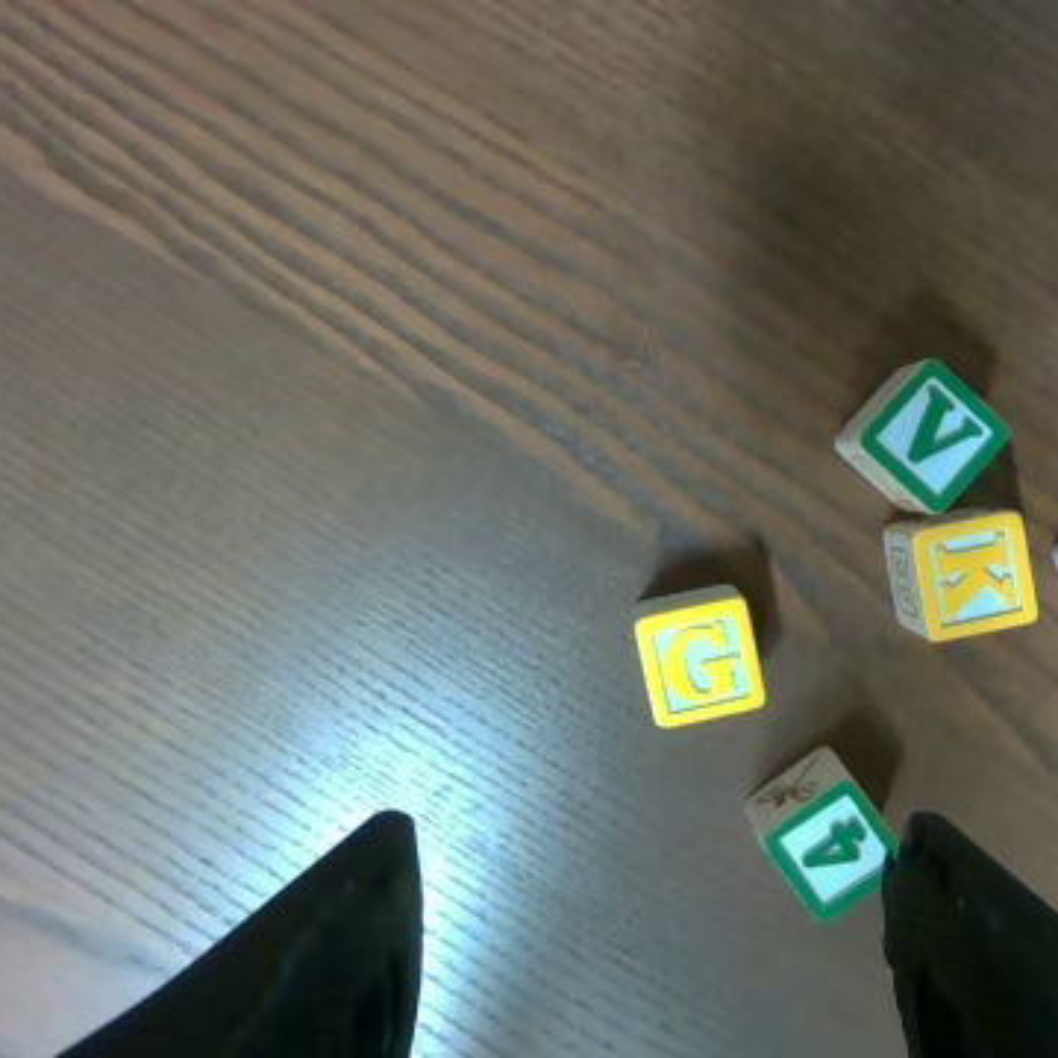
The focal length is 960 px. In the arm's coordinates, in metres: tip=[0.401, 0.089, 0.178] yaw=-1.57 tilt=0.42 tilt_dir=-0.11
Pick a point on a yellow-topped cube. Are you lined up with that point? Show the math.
Yellow-topped cube: at (695, 642)
Where the gripper would land: (611, 623)
Gap right in the image ~ 0.021 m
Gap up in the image ~ 0.000 m
Image right, in the arm's axes = (cos(yaw), sin(yaw)) = (cos(-1.57), sin(-1.57)) = (0.001, -1.000)
Image up, in the arm's axes = (-sin(yaw), cos(yaw)) = (1.000, 0.001)
Move = gap right * image right + gap up * image up = 0.021 * (0.001, -1.000) + 0.000 * (1.000, 0.001) = (0.000, -0.021) m
Target = tip + move = (0.401, 0.089) + (0.000, -0.021) = (0.401, 0.068) m
Length of the move = sqrt(0.000**2 + (-0.021)**2) = 0.021 m
Lined up (within 0.02 m)? 0.021 >= 0.02, so no
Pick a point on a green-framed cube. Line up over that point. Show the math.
Green-framed cube: at (924, 436)
Where the gripper would land: (611, 623)
Gap right in the image ~ 0.080 m
Gap up in the image ~ 0.054 m
Image right, in the arm's axes = (cos(yaw), sin(yaw)) = (cos(-1.57), sin(-1.57)) = (0.001, -1.000)
Image up, in the arm's axes = (-sin(yaw), cos(yaw)) = (1.000, 0.001)
Move = gap right * image right + gap up * image up = 0.080 * (0.001, -1.000) + 0.054 * (1.000, 0.001) = (0.054, -0.080) m
Target = tip + move = (0.401, 0.089) + (0.054, -0.080) = (0.455, 0.009) m
Length of the move = sqrt(0.054**2 + (-0.080)**2) = 0.097 m
Lined up to begin with (within 0.02 m)? 0.097 >= 0.02, so no
